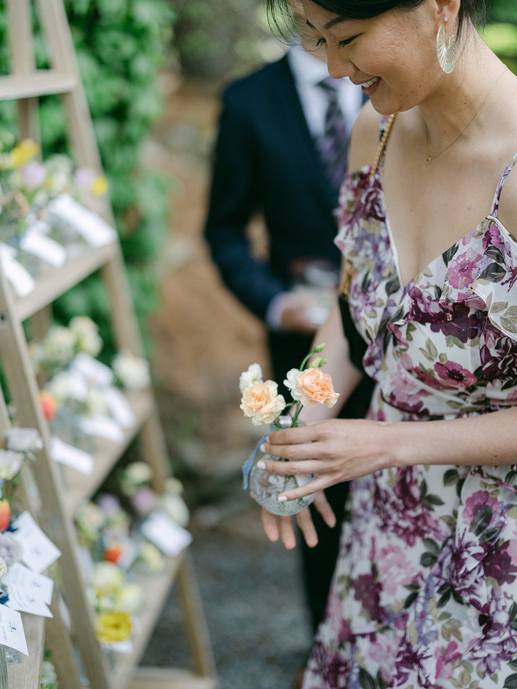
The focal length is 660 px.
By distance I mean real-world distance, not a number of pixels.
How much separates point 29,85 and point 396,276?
0.96 metres

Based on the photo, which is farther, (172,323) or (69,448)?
(172,323)

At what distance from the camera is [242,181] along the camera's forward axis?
2.04 metres

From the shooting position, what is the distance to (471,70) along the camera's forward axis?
1001 mm

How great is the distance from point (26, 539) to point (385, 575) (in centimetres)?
66

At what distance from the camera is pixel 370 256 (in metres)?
1.23

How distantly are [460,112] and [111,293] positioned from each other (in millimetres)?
1146

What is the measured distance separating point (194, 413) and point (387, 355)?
6.99ft

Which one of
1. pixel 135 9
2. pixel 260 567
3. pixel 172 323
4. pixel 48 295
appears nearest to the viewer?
pixel 48 295

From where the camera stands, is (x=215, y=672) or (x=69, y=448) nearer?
(x=69, y=448)

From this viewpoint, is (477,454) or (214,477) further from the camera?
(214,477)

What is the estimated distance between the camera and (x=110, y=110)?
233cm

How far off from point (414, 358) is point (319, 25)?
0.53m

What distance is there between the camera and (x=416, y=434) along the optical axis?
41.5 inches

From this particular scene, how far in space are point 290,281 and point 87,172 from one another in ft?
2.22

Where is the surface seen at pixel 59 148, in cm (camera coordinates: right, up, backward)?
(-66, 65, -217)

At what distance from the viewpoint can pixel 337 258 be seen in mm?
2006

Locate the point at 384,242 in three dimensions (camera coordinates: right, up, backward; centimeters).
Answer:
(23, 19, -119)

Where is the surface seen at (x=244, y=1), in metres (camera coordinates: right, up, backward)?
(-0.10, 2.45, -4.68)

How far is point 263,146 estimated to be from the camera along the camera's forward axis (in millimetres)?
1929

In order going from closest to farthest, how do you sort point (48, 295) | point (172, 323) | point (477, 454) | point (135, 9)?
point (477, 454), point (48, 295), point (135, 9), point (172, 323)

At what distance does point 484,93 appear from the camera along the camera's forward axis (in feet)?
3.32

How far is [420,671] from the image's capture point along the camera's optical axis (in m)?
1.11
